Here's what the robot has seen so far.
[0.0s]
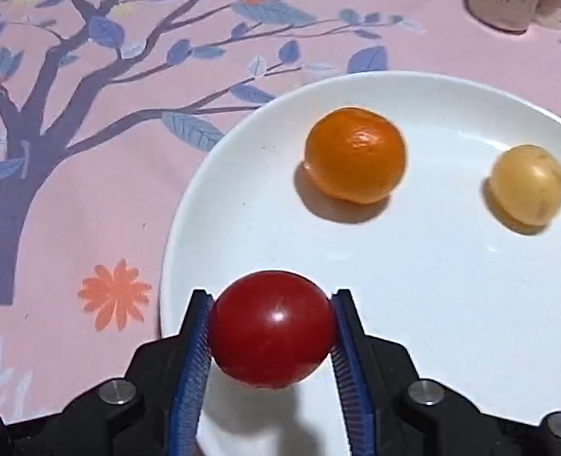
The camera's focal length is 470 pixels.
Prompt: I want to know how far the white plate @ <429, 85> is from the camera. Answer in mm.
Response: 250 millimetres.

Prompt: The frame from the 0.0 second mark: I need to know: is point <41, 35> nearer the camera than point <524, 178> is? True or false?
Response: False.

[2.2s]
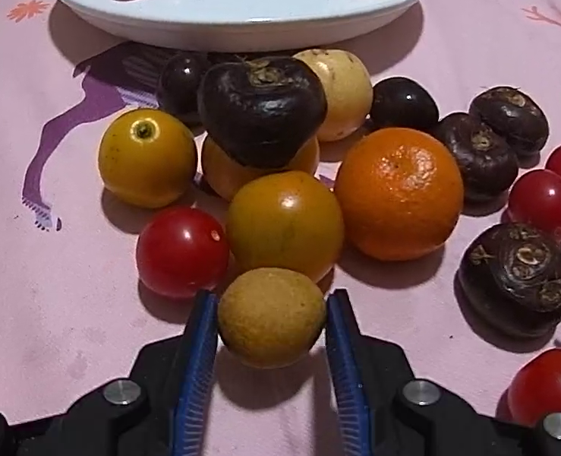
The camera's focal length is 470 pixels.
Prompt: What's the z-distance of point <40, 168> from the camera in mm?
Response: 183 millimetres.

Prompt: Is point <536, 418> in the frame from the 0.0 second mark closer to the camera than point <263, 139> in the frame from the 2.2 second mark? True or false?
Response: False.

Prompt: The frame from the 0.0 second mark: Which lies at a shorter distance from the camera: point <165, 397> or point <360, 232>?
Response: Point <165, 397>.

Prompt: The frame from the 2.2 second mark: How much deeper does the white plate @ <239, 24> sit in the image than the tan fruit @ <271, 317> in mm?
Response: 81 millimetres.

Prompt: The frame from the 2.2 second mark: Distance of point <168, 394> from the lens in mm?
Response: 84 millimetres.

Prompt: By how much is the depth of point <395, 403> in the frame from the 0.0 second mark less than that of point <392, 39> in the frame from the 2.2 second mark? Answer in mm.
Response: 188 millimetres.

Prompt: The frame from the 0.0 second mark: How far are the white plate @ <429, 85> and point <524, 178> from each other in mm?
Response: 80 millimetres.

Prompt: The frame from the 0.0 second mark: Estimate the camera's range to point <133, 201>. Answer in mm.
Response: 225 millimetres.

